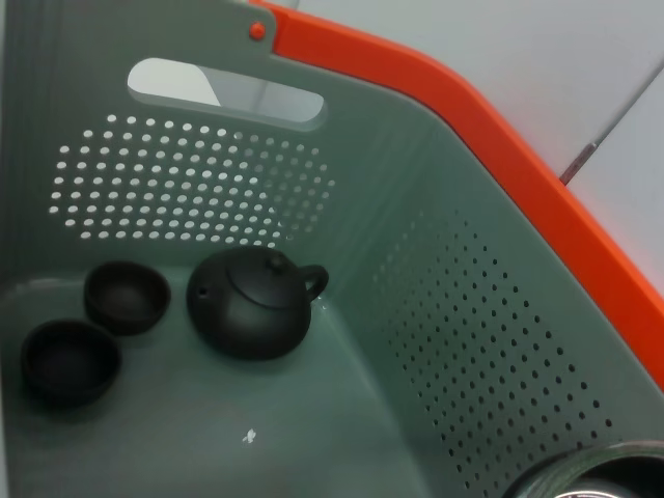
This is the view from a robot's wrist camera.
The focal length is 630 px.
1. Is the spot at pixel [36, 126] more remote from the camera than the spot at pixel [453, 279]? True or false?
False
2. How much distance lies between the spot at pixel [36, 126] and the spot at pixel [317, 136], point to point?
Close to 15.5 centimeters.
3. Estimate the distance from the camera to the spot at pixel [51, 426].
It's about 32.6 centimeters away.
4. The spot at pixel [453, 279] is how far from the spot at pixel [378, 139]?
Somewhere around 10.0 centimeters.
5. Give the depth of the spot at pixel [317, 136] relative to the camera.
Close to 38.5 centimeters.
6. Tell me the distance between the camera and the spot at pixel [378, 139].
Roughly 39.6 centimeters.
7. Tell me the distance between the camera and the spot at pixel [292, 71].
Somewhere near 34.8 centimeters.
8. Is it more than 19 centimeters from the camera to the spot at pixel [259, 123]? True or false?
True
